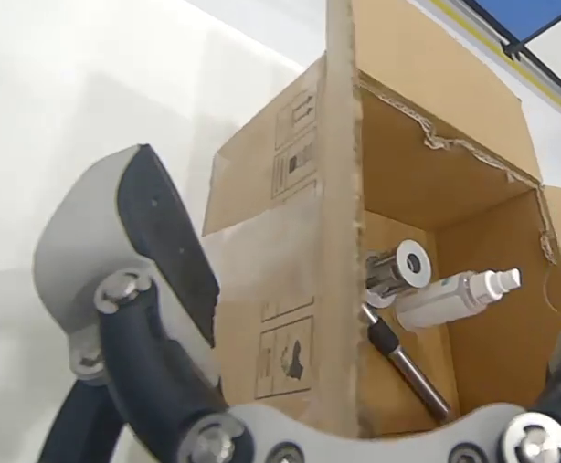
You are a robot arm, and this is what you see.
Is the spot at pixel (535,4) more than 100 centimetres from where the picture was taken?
Yes.
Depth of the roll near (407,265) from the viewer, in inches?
16.0 inches.
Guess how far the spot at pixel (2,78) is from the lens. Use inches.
13.0 inches.
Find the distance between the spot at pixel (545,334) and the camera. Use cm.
42.8 centimetres.
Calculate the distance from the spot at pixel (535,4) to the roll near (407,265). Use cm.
283.4 centimetres.
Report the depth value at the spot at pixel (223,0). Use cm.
134.7 centimetres.
